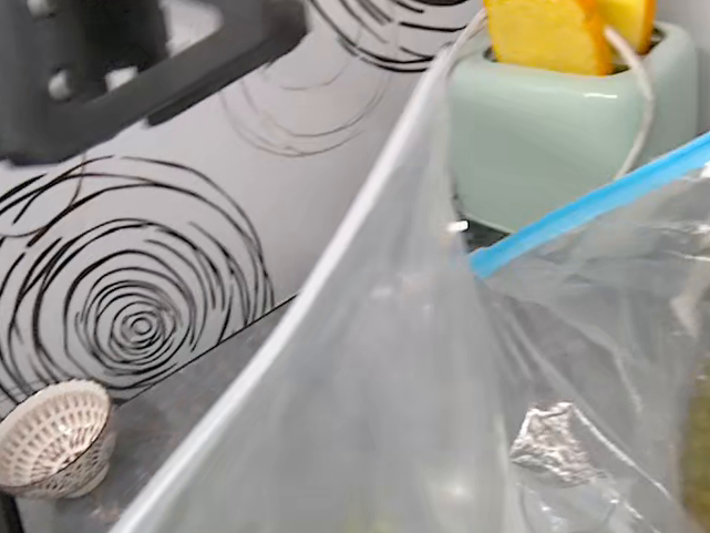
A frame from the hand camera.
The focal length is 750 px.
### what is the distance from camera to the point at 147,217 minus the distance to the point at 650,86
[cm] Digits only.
18.9

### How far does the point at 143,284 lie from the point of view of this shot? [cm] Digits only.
79.2

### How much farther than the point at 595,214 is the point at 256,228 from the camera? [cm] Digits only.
46.5

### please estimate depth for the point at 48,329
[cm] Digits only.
76.2

